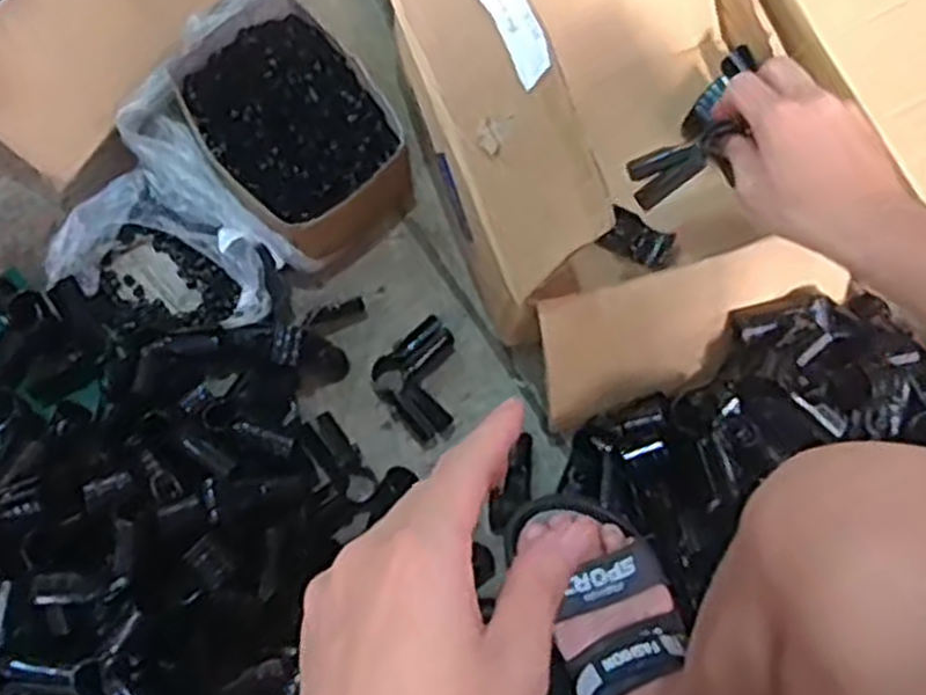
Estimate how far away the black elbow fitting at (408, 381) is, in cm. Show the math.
Edge pixels: (430, 315), (429, 447)
True span ≈ 11.5 cm
Apparent span = √((430 - 429)² + (447 - 315)²) = 132 px
Focal length ≈ 920 px
Distance = focal length · true span / apparent span = 920 · 11.5 / 132 = 80.2 cm
